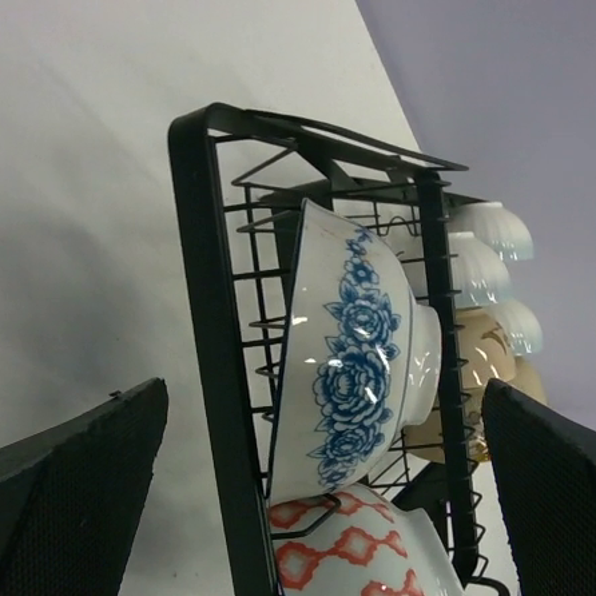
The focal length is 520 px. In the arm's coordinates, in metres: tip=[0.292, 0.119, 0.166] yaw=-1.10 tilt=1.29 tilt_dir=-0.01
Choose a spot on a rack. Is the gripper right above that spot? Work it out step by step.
Rack: at (223, 317)
Spot straight below the gripper: (285, 411)
Offset right in the picture ≈ -0.002 m
Offset up in the picture ≈ 0.030 m
Picture right, in the arm's axes = (cos(yaw), sin(yaw)) = (cos(-1.10), sin(-1.10)) = (0.454, -0.891)
Picture up, in the arm's axes = (-sin(yaw), cos(yaw)) = (0.891, 0.454)
Move = offset right · picture right + offset up · picture up = -0.002 · (0.454, -0.891) + 0.030 · (0.891, 0.454) = (0.026, 0.015) m
New position = tip + move = (0.292, 0.119) + (0.026, 0.015) = (0.318, 0.134) m
Length of the move = √(0.026² + 0.015²) = 0.030 m
Lined up (within 0.02 m)? 0.030 ≥ 0.02, so no
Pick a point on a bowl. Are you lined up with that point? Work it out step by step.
Bowl: at (360, 344)
Spot straight below the gripper: (285, 411)
Offset right in the picture ≈ 0.015 m
Offset up in the picture ≈ 0.020 m
Picture right, in the arm's axes = (cos(yaw), sin(yaw)) = (cos(-1.10), sin(-1.10)) = (0.454, -0.891)
Picture up, in the arm's axes = (-sin(yaw), cos(yaw)) = (0.891, 0.454)
Move = offset right · picture right + offset up · picture up = 0.015 · (0.454, -0.891) + 0.020 · (0.891, 0.454) = (0.025, -0.004) m
New position = tip + move = (0.292, 0.119) + (0.025, -0.004) = (0.317, 0.115) m
Length of the move = √(0.025² + (-0.004)²) = 0.025 m
Lined up (within 0.02 m)? 0.025 ≥ 0.02, so no
